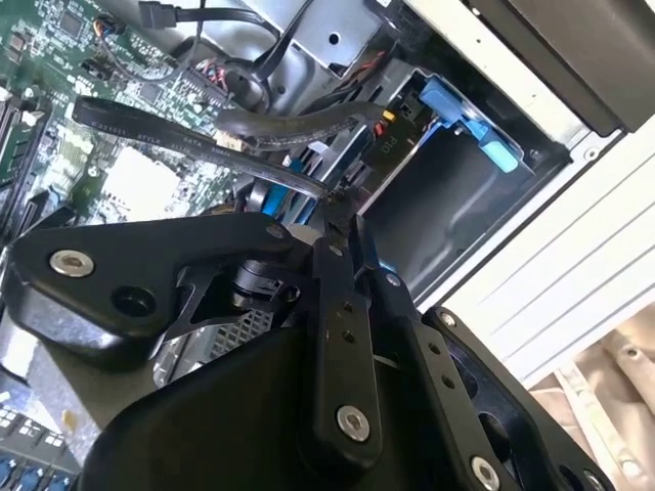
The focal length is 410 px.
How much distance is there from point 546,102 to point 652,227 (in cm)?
29.6

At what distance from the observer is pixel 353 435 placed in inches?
2.44

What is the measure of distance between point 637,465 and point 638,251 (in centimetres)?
33.4

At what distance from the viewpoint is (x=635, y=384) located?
608 mm

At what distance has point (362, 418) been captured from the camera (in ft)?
0.21

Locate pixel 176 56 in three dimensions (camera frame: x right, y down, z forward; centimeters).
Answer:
(-10.1, -12.7, 27.2)

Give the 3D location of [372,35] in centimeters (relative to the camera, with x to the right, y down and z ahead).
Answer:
(2.2, -10.0, 19.2)

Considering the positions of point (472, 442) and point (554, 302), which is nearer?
point (472, 442)

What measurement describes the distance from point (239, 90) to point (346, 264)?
21.1cm

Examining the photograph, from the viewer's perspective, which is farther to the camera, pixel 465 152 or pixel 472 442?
pixel 465 152

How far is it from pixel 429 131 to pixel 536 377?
38.7cm

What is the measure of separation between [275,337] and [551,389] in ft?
2.12

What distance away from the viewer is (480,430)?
0.07 metres

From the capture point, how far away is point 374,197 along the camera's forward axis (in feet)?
0.59

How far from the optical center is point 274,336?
8.4 centimetres

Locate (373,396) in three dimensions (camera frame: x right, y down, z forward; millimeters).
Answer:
(8, 27, 71)

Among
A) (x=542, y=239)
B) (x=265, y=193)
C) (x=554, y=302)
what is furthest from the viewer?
(x=554, y=302)

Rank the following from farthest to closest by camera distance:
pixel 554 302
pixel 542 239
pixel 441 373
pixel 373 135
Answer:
pixel 554 302
pixel 542 239
pixel 373 135
pixel 441 373

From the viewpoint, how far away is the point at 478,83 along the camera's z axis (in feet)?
0.50

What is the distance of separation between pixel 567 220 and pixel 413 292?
22.3cm

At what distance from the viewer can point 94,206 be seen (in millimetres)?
318

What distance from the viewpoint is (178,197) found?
1.031 feet

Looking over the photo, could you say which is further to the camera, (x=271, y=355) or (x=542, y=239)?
(x=542, y=239)
